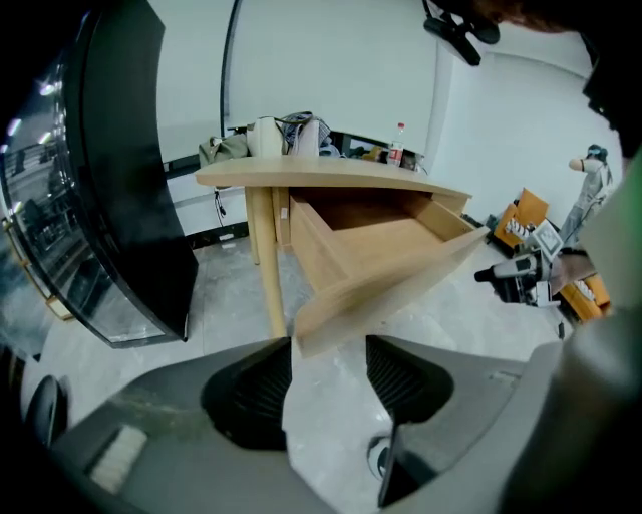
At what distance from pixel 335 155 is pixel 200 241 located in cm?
92.9

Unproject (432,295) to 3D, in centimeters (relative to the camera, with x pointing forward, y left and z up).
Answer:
(59.1, -49.9, -16.6)

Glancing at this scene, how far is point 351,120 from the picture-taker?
839 millimetres

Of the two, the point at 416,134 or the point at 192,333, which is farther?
the point at 416,134

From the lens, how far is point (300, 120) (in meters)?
0.57

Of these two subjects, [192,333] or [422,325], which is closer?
[192,333]

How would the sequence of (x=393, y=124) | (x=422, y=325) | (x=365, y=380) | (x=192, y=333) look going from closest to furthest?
(x=365, y=380), (x=192, y=333), (x=422, y=325), (x=393, y=124)

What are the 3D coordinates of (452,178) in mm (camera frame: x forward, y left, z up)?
(1404, -1616, 1015)

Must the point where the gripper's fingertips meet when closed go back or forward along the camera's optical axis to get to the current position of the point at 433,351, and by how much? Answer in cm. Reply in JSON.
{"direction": "back", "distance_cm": 5.5}

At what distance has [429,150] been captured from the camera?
110.3cm

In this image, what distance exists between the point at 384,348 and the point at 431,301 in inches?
26.62

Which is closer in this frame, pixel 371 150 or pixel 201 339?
pixel 201 339

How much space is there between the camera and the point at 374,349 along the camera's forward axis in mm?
81

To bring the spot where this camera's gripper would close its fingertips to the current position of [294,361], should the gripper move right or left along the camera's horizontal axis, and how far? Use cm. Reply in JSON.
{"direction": "left", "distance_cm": 8.9}

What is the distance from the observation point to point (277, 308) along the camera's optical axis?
0.33 metres

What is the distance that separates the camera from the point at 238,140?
567 mm

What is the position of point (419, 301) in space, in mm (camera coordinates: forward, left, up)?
(564, -408, -179)

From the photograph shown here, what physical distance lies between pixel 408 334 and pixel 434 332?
0.384 feet

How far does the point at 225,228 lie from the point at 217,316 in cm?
51.2

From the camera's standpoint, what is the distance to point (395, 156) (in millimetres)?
620

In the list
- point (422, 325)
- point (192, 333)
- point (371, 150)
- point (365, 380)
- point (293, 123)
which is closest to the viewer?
point (365, 380)

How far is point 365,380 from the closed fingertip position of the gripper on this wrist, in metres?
0.38

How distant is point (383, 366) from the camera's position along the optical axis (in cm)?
7.0

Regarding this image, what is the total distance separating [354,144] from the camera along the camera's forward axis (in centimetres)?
101.4

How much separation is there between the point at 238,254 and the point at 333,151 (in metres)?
0.78

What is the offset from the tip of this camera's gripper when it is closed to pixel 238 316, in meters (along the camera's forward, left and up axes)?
(0.356, 0.303, -0.146)

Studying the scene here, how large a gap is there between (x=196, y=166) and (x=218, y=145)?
34.7cm
